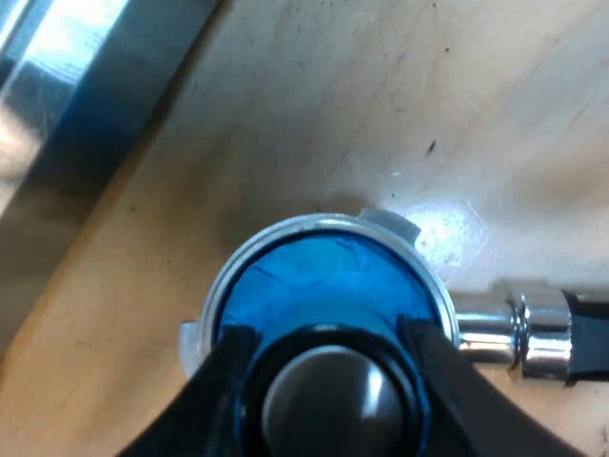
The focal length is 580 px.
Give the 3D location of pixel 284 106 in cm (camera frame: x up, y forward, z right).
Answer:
(3.8, 15.9, -0.8)

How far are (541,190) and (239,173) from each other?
0.08 meters

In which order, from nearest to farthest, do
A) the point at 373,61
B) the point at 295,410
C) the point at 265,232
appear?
the point at 295,410
the point at 265,232
the point at 373,61

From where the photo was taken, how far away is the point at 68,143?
136 millimetres

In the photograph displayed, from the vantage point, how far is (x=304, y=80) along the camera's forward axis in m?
0.16

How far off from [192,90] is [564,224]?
0.11 m

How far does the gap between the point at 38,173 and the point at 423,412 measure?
10.2cm

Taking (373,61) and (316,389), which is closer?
(316,389)

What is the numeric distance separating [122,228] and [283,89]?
0.196 feet

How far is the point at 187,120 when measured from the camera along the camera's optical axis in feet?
0.52

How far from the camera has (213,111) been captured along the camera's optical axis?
0.16 metres

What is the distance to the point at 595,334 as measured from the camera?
5.33 inches

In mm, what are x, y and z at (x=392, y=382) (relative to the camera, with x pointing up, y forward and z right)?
(-20, 81, 11)

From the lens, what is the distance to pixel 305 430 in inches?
3.06

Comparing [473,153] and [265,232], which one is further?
[473,153]

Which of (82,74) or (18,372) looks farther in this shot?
(18,372)

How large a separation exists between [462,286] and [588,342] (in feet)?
0.12

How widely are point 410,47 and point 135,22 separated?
0.231 ft

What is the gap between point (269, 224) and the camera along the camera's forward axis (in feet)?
0.53

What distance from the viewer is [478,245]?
0.16 m

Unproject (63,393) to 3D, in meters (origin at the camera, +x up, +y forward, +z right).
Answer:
(-0.044, 0.172, -0.073)

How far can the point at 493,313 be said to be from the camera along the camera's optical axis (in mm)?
143

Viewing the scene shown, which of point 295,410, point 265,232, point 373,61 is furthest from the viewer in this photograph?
point 373,61
